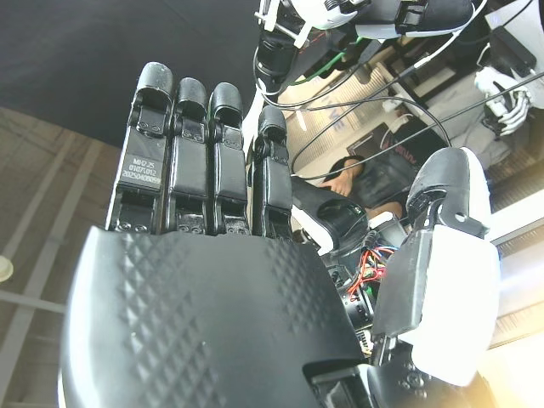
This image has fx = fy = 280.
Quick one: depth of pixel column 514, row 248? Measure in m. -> The camera is 0.441 meters from pixel column 514, row 248.
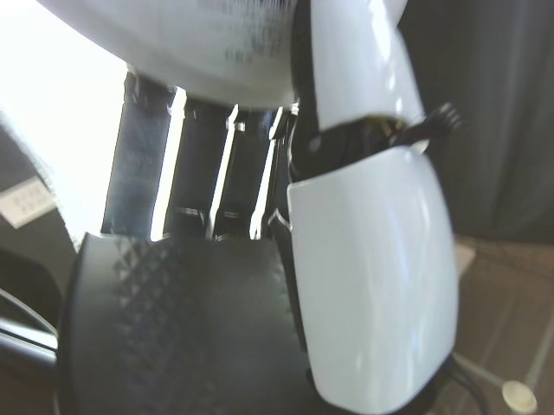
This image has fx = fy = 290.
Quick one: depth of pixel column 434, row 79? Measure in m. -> The camera is 0.764 meters from pixel column 434, row 79.
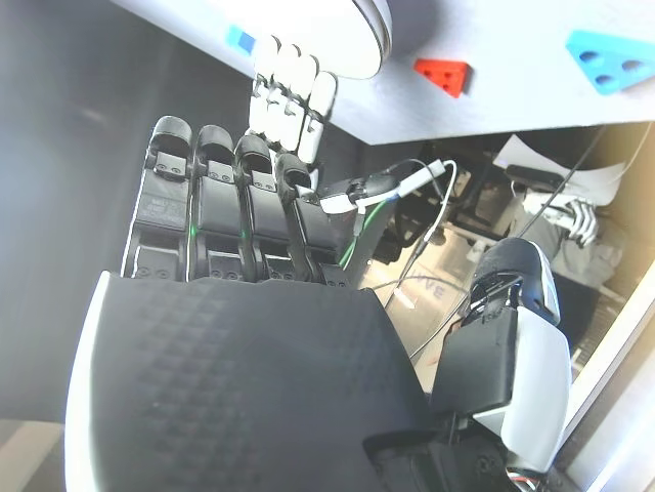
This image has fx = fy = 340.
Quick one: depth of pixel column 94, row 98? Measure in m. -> The camera is 0.708 meters from pixel column 94, row 98.
